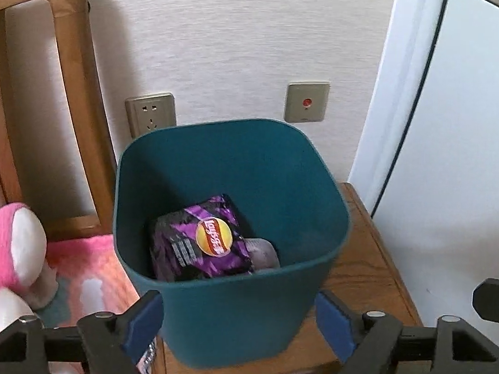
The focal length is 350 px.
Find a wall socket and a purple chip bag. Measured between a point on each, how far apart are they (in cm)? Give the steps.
Wall socket: at (150, 115), depth: about 59.6 cm
Purple chip bag: at (210, 240), depth: about 46.3 cm
Offset in the image plane: about 24.9 cm
Depth offset = 59.6 - 46.3 = 13.3 cm
Straight-line distance = sqrt(offset in the image plane^2 + depth offset^2) = sqrt(24.9^2 + 13.3^2) = 28.2 cm
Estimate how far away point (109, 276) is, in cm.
57.5
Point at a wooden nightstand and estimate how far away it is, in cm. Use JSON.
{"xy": [371, 271], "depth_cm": 61.9}
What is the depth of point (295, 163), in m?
0.421
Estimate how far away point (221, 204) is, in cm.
50.3
